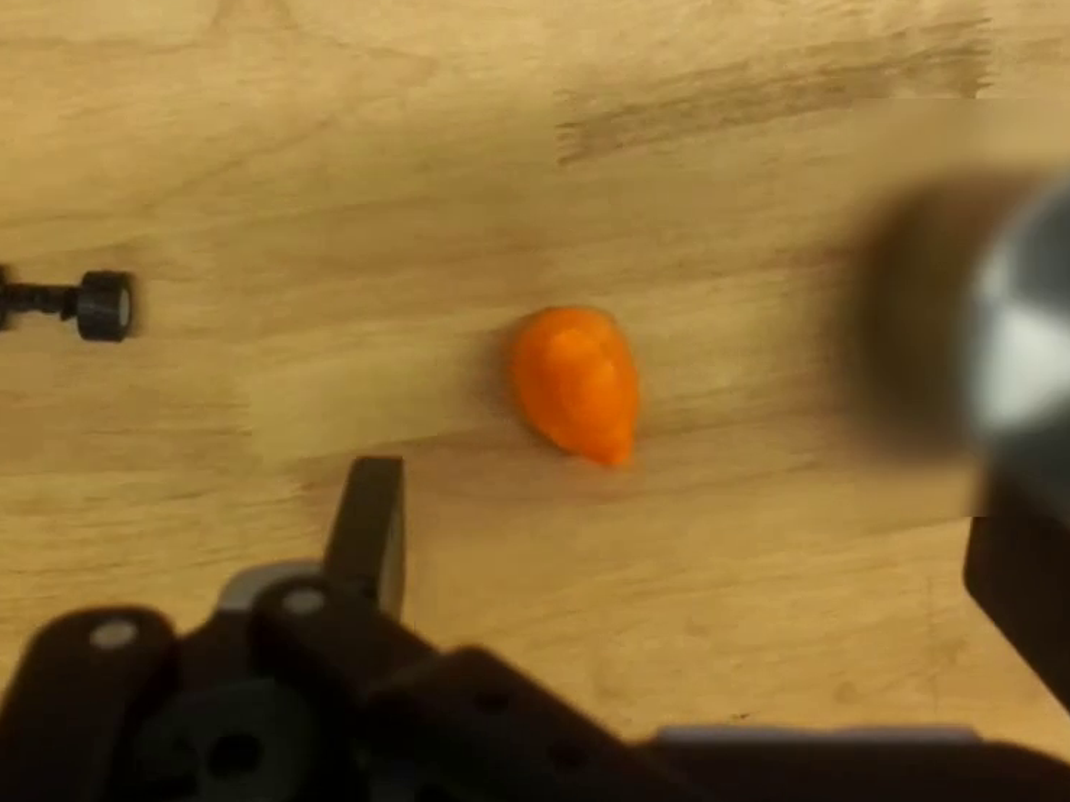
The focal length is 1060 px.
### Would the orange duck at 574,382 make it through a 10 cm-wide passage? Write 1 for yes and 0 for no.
1

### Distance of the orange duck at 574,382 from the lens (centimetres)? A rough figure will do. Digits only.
30

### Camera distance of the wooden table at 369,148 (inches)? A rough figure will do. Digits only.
13

